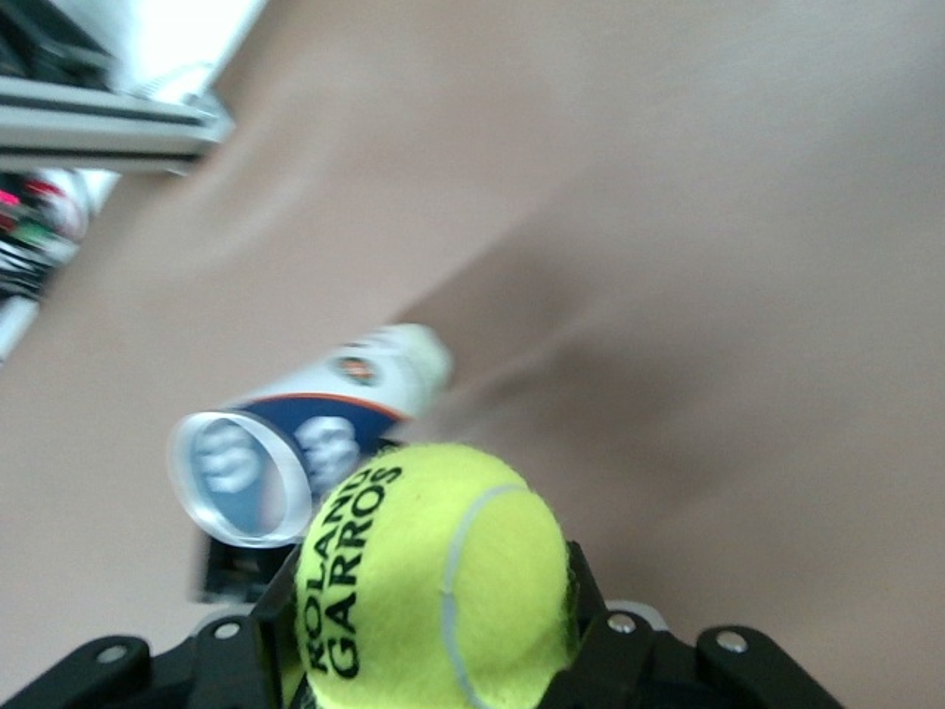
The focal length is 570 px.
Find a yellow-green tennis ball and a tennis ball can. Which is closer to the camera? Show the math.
Yellow-green tennis ball: at (431, 579), depth: about 11.2 cm
Tennis ball can: at (257, 461), depth: about 29.7 cm
Comparison: 11.2 < 29.7
Closer: yellow-green tennis ball
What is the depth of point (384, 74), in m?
0.41
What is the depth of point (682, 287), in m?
0.39
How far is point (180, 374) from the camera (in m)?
0.56
